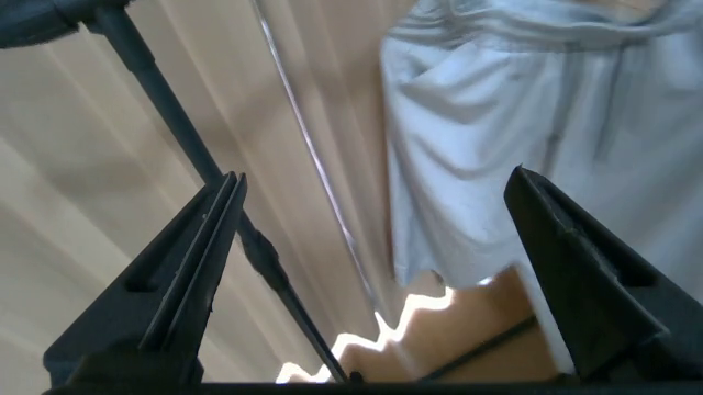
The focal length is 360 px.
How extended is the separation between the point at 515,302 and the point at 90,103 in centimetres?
116.6

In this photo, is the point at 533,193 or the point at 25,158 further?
the point at 25,158

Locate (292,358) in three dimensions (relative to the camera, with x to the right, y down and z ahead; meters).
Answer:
(-0.164, 0.485, 1.076)

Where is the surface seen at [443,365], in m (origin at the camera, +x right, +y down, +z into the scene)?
(0.278, 0.486, 1.025)

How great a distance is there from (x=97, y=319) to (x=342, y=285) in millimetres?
895

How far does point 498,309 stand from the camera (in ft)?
3.614

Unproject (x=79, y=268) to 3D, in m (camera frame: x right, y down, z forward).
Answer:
(-0.469, 0.124, 0.622)

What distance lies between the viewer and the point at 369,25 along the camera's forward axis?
0.586 meters

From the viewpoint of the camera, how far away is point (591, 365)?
106 millimetres

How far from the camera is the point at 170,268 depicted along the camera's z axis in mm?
106

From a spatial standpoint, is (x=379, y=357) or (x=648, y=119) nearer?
(x=648, y=119)

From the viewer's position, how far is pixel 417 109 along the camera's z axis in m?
0.537

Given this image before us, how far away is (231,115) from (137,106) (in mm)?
139

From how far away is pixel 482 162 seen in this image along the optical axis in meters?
0.530

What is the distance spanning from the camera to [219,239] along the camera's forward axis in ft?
0.412

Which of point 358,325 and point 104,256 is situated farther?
point 358,325

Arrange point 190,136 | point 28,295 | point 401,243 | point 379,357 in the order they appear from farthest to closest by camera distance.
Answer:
1. point 379,357
2. point 401,243
3. point 28,295
4. point 190,136

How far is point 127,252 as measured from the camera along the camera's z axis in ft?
2.058

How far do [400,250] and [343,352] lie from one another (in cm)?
47.4

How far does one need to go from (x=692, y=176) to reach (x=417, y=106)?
327mm

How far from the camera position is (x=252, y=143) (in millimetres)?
634

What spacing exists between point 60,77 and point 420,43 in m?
0.470

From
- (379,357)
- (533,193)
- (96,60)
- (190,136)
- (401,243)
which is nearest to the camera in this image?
(533,193)
